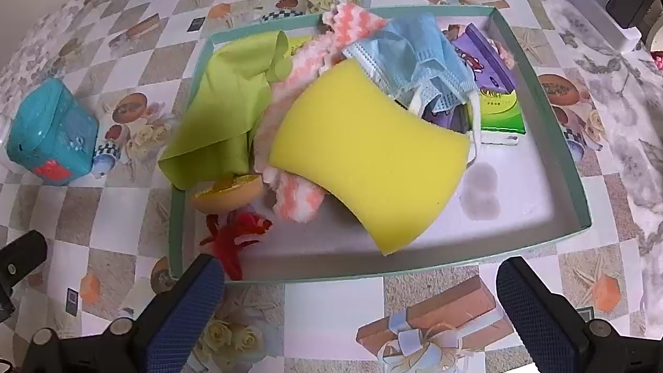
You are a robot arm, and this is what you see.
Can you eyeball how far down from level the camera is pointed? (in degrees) 67°
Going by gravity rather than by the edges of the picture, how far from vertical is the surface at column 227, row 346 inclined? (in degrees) 90°
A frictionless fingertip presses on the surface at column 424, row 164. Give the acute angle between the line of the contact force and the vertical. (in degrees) 18°
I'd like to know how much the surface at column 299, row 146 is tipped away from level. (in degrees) 31°
